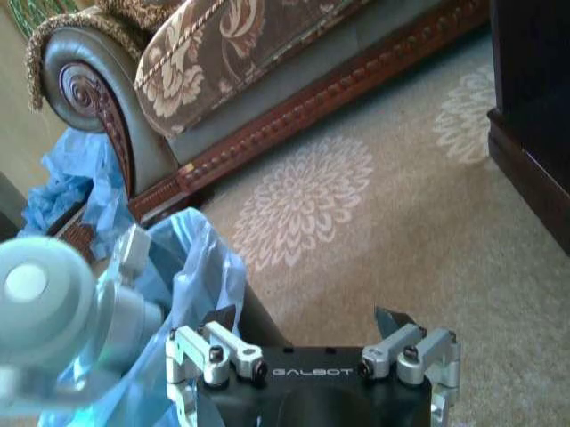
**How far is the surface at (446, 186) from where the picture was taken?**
23.5 inches or so.

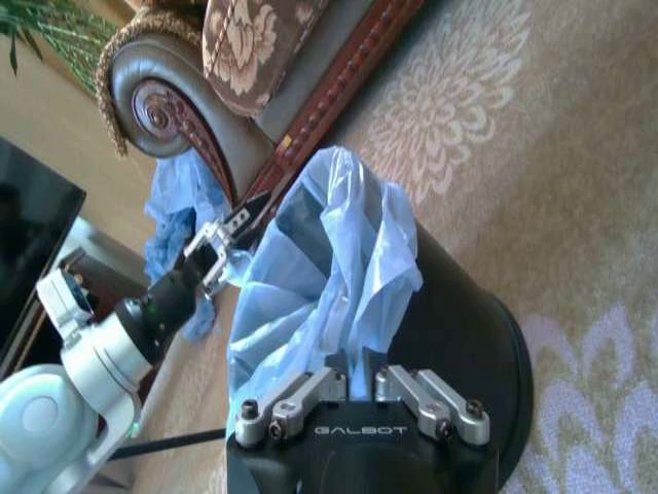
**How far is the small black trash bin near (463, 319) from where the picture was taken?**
13.4 inches or so.

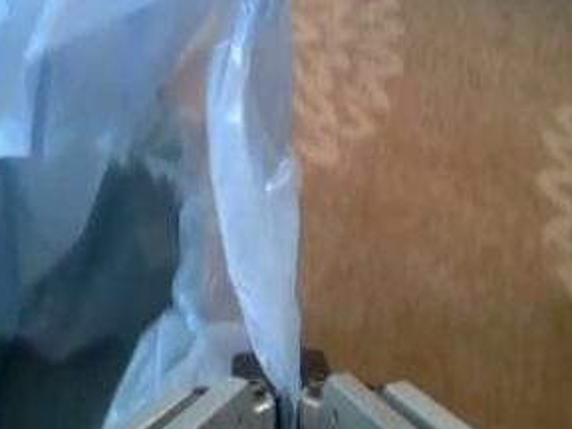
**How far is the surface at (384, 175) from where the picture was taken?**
25.7 inches or so.

